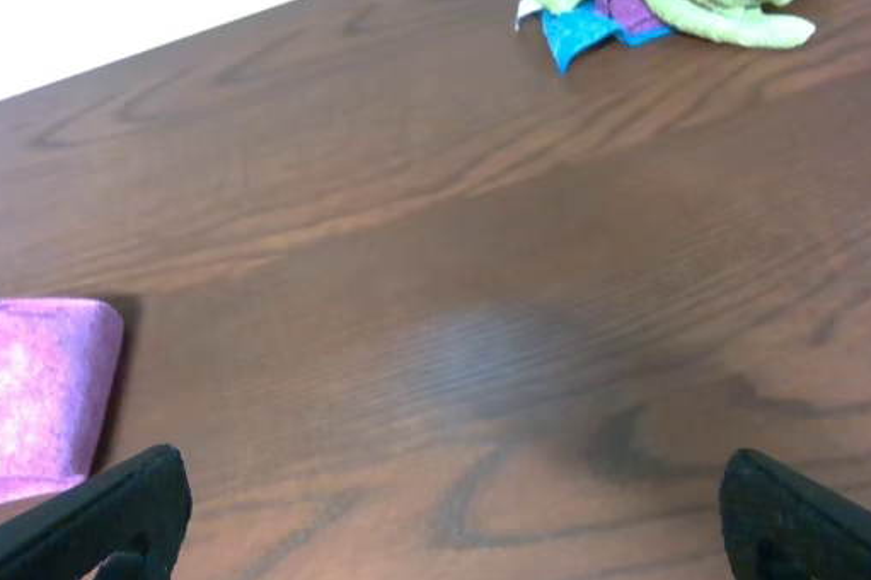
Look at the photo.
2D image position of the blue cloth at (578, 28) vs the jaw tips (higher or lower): Higher
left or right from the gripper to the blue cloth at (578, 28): Right
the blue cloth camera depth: 44.4 cm
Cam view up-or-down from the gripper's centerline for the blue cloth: Up
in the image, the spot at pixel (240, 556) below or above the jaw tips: Below
